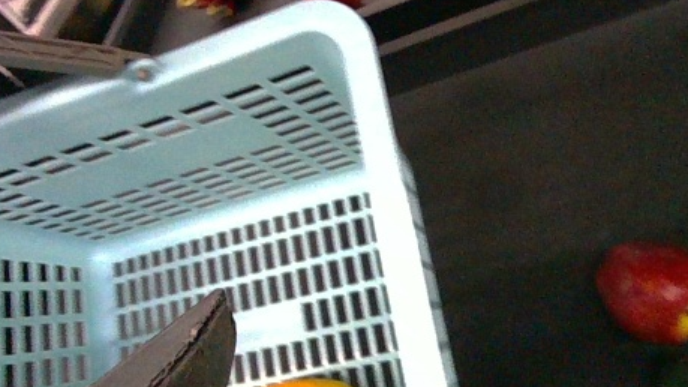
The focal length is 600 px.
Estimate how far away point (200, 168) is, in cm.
43.9
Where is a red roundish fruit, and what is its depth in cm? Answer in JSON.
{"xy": [657, 291], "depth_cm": 45.4}
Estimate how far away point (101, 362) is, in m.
0.519
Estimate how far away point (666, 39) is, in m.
0.693
